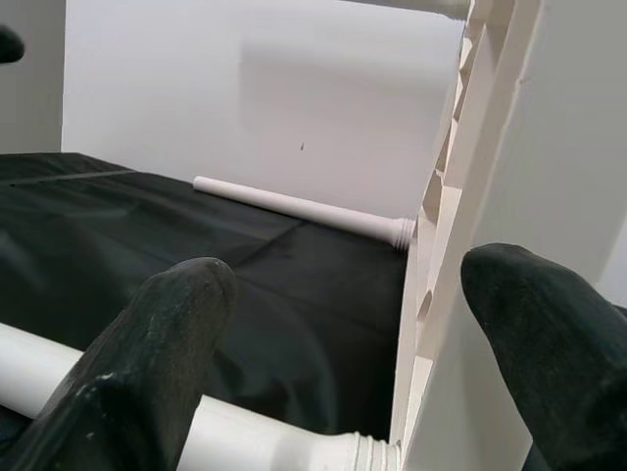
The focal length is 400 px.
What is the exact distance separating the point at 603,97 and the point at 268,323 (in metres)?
0.266

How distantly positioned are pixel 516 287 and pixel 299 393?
189 mm

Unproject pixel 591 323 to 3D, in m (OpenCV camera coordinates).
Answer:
(0.043, 0.015, 0.062)

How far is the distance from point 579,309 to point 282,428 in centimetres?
15.2

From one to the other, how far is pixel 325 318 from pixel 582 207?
0.265 m

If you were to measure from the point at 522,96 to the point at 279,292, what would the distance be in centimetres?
30.5

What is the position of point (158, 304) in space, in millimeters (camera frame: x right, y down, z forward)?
(-27, 13, 68)

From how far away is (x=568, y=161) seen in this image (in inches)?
4.06

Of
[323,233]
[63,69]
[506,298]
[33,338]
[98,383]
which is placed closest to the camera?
[98,383]

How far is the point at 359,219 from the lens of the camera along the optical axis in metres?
0.578

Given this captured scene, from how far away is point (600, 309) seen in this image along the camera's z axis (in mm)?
63

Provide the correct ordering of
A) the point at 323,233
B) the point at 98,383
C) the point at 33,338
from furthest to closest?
the point at 323,233
the point at 33,338
the point at 98,383

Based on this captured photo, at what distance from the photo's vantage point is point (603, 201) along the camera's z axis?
103 millimetres

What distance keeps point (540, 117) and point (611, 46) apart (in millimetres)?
20

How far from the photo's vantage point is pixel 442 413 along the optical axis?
0.399 ft

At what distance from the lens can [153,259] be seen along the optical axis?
1.293 feet

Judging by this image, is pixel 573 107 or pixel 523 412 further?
pixel 573 107

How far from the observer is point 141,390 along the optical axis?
5.7cm

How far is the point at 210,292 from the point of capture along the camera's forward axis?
0.271ft

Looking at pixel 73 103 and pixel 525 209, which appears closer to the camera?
pixel 525 209

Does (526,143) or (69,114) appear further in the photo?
(69,114)

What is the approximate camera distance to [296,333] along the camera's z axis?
31.1 centimetres

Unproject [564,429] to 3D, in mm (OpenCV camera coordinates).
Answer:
(40, 32, 63)
